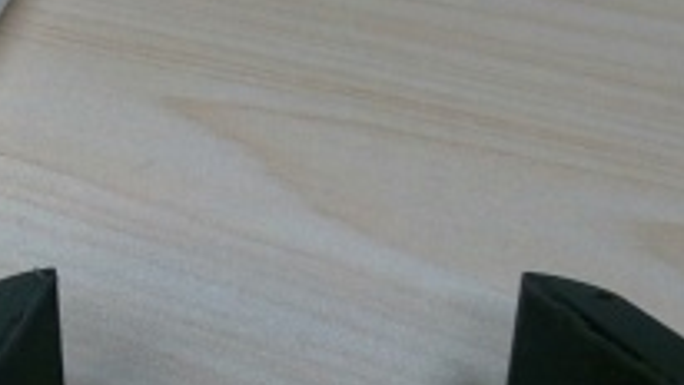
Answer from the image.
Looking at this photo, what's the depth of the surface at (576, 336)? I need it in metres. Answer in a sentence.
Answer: The surface at (576, 336) is at a depth of 0.081m.
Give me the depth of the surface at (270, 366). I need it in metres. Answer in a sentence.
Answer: The surface at (270, 366) has a depth from the camera of 0.109m.
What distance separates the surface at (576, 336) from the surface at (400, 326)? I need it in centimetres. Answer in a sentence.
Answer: The 3D distance between the surface at (576, 336) and the surface at (400, 326) comes to 3.9cm.
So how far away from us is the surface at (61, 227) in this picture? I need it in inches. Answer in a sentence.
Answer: The range from the camera to the surface at (61, 227) is 4.7in.
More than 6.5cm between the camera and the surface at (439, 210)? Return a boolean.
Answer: True
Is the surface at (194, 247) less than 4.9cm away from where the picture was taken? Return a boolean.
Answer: False
